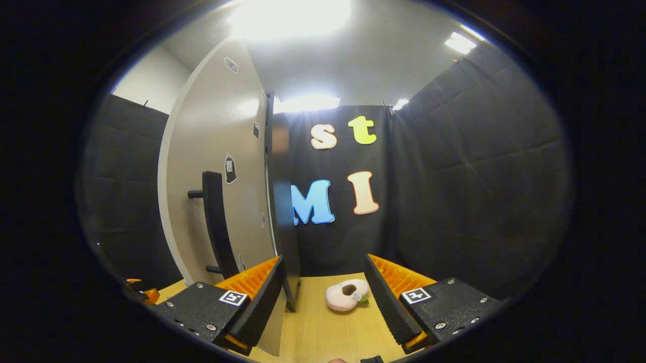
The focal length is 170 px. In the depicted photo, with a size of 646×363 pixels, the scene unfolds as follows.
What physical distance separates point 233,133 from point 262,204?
203mm

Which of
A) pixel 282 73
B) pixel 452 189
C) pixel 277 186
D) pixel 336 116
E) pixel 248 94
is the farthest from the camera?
pixel 282 73

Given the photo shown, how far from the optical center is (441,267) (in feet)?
1.680

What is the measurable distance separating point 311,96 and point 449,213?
262.0 centimetres

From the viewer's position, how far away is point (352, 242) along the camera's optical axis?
0.904 m

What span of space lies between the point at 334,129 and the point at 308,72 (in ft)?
5.071

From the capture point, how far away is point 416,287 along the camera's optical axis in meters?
0.074

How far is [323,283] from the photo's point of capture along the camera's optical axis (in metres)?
0.676

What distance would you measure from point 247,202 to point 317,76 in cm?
239.8

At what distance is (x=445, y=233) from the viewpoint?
554mm

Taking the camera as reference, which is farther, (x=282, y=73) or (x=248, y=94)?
(x=282, y=73)

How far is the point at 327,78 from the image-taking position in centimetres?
188.6

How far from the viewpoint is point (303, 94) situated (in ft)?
7.310

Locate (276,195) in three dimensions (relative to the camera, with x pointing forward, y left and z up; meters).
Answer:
(0.433, 0.133, -0.031)

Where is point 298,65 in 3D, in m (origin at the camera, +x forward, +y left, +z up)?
(1.553, 0.346, 1.814)

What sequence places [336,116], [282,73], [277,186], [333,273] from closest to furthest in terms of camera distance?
1. [277,186]
2. [333,273]
3. [336,116]
4. [282,73]

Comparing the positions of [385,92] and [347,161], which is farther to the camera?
[385,92]

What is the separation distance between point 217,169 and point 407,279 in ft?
0.831

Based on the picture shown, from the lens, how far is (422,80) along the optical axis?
5.535 feet

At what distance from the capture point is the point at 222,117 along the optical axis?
0.638 feet

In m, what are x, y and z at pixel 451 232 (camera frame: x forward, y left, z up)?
(0.525, -0.569, -0.240)

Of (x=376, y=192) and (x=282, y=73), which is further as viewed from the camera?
(x=282, y=73)

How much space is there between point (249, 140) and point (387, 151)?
0.928 m
